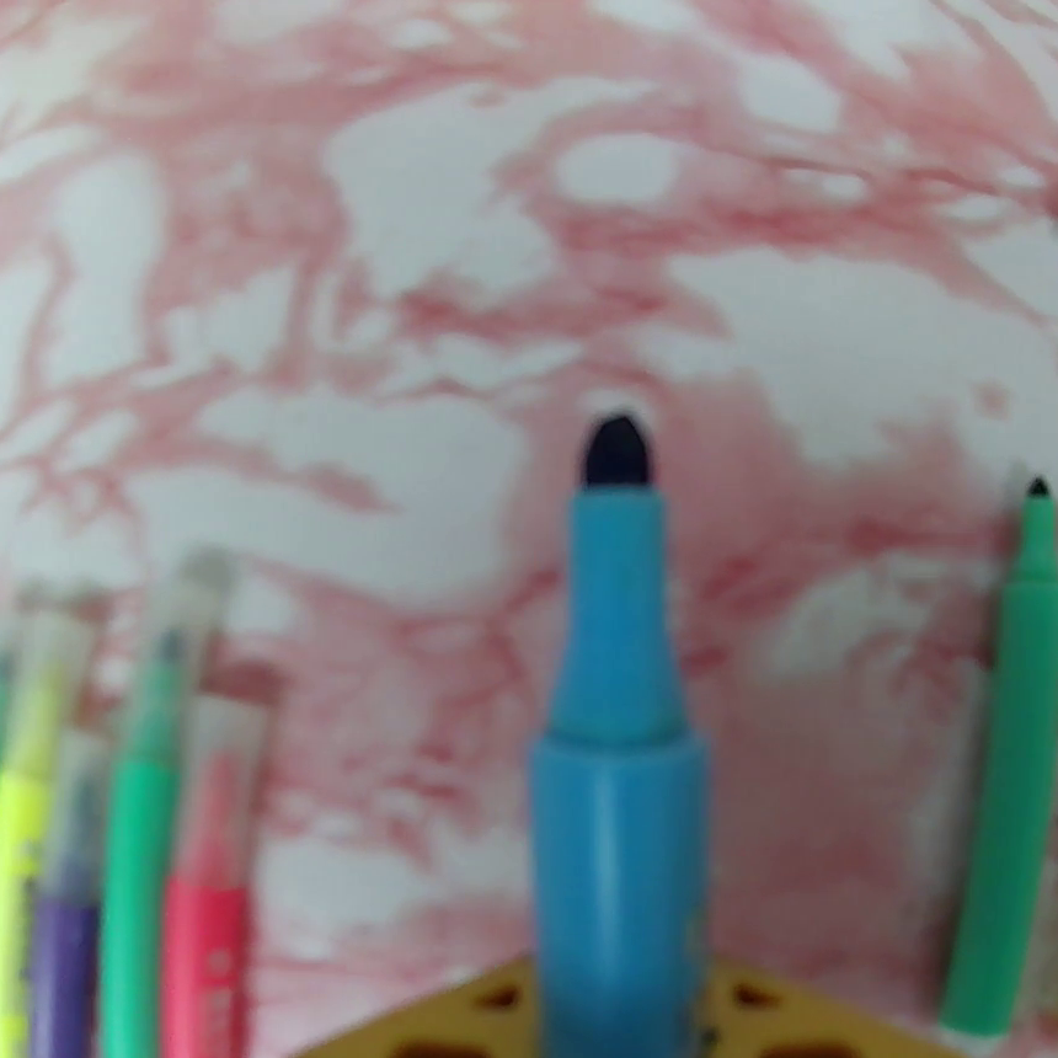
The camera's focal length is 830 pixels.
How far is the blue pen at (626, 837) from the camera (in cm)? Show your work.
Actual size ≈ 1.3 cm
Opposite edges: (533, 837), (705, 837)
Size in pixels = 705 - 533 = 172 px
Distance = focal length · actual size / size in pixels = 830 · 1.3 / 172 = 6.3 cm
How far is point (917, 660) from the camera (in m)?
0.16
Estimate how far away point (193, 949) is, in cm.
12.6
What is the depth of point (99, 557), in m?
0.15
